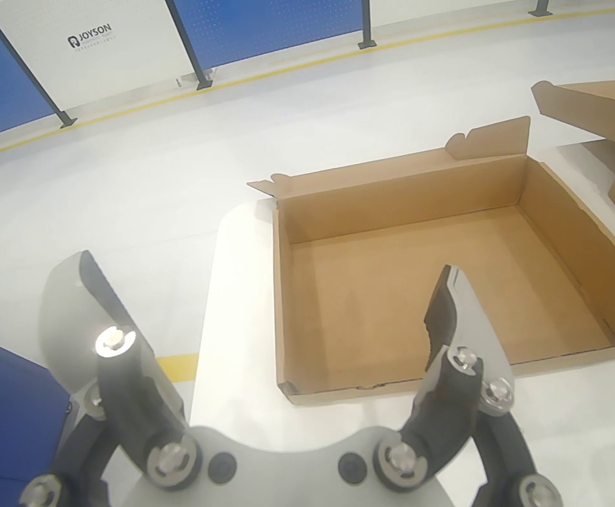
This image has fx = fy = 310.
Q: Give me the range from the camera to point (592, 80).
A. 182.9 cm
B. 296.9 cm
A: A. 182.9 cm
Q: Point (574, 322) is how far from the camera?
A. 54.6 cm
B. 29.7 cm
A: B. 29.7 cm
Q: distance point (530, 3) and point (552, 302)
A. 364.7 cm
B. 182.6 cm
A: A. 364.7 cm
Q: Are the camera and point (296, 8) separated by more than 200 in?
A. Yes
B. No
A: B. No
